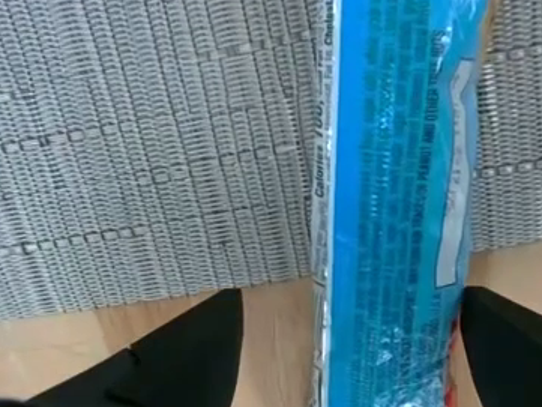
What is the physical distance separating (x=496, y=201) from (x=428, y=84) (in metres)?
0.040

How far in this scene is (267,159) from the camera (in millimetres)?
110

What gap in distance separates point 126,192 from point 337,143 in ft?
0.179

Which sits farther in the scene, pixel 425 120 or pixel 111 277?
pixel 111 277

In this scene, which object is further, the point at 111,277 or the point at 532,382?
the point at 111,277

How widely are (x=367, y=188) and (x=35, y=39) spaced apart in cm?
7.7

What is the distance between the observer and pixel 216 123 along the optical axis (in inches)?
4.29

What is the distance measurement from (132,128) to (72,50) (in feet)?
0.065

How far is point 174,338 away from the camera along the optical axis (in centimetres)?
7.9

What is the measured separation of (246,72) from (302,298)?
0.177 ft

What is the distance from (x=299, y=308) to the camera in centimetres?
11.9

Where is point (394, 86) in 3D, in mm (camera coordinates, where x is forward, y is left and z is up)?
(83, -21, 20)

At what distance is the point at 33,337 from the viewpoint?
0.427 feet

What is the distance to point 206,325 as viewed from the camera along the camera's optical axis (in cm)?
8.5

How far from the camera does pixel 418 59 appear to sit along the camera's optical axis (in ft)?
0.267

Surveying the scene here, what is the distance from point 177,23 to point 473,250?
8.2cm

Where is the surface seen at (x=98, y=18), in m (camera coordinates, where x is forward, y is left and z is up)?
(0.106, 0.036, 0.038)

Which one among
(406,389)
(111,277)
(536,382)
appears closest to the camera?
(536,382)

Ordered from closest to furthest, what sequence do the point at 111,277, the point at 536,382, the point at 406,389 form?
the point at 536,382 → the point at 406,389 → the point at 111,277

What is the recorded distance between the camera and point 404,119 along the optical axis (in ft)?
0.275

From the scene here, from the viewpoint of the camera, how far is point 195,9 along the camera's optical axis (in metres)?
0.103

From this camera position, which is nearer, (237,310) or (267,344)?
(237,310)

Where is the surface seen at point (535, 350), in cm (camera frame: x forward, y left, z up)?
(7.2, -4.2, -2.3)
